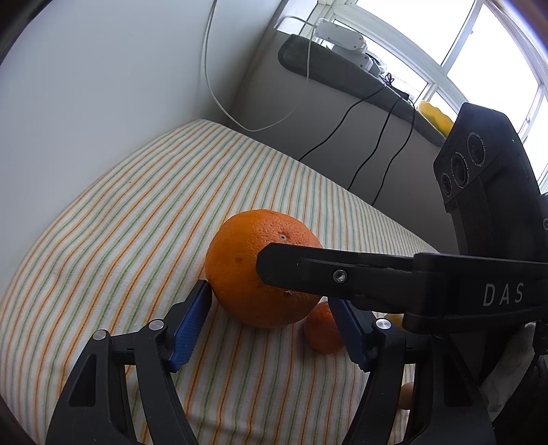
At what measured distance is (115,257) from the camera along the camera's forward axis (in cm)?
11.4

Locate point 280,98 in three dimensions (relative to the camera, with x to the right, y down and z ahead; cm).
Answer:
(2.3, -26.9, 38.0)

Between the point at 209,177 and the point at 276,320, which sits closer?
the point at 276,320

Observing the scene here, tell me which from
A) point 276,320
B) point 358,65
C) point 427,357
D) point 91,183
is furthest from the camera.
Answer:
point 358,65

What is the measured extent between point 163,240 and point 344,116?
40.3 cm

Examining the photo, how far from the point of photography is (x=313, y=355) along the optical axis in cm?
12.7

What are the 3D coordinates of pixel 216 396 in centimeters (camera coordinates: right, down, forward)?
(-3.0, 9.6, 8.8)

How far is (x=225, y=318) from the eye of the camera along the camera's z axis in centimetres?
12.4

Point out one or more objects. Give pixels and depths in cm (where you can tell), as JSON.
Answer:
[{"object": "bright window", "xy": [480, 41]}, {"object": "mandarin", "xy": [322, 332], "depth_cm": 12.1}]

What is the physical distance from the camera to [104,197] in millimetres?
138

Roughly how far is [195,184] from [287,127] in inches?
11.89

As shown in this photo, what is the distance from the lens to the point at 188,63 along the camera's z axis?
0.582 ft

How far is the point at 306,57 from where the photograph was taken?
1.025 feet

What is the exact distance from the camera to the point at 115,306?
0.314ft

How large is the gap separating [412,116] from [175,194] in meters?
0.47

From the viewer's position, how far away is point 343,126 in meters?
0.38

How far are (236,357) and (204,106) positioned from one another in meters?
0.34

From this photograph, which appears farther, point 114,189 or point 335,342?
point 114,189
